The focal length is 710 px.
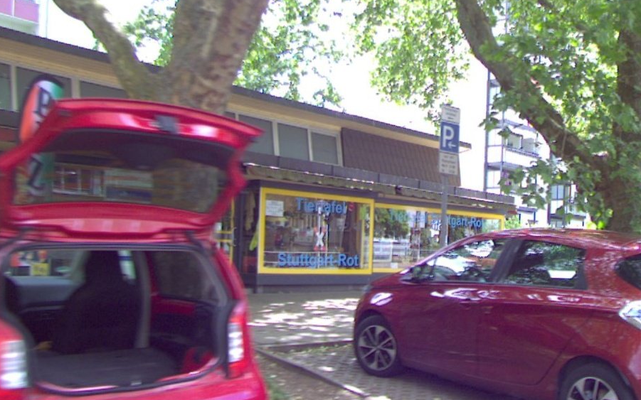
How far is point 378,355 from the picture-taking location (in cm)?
710

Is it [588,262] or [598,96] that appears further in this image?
[598,96]

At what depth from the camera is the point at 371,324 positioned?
7093 mm

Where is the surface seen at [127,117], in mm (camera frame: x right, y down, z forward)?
(-784, -321, 2993)

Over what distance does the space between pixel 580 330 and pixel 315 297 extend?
29.3 ft

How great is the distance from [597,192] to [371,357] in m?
3.28

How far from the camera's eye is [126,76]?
676 centimetres

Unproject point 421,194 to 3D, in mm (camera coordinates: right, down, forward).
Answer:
(2418, -124, 16693)

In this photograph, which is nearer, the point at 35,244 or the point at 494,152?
the point at 35,244

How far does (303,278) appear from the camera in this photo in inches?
584

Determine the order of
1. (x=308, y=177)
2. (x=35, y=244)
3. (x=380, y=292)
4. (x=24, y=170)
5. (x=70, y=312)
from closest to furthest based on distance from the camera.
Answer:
(x=24, y=170)
(x=35, y=244)
(x=70, y=312)
(x=380, y=292)
(x=308, y=177)

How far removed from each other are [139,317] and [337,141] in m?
13.0

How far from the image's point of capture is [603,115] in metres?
8.01

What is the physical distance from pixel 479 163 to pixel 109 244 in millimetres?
45680

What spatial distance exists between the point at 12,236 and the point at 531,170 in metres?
6.21

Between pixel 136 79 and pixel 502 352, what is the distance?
13.2 ft

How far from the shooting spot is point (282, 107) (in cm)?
1555

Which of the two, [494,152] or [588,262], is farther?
[494,152]

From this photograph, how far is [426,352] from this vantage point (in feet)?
21.3

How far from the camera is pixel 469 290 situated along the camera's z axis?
6.06 meters

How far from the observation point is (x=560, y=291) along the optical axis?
17.5ft

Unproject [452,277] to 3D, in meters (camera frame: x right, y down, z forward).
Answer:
(1.23, 0.70, 6.48)

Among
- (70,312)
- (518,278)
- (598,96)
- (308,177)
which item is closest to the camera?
(70,312)
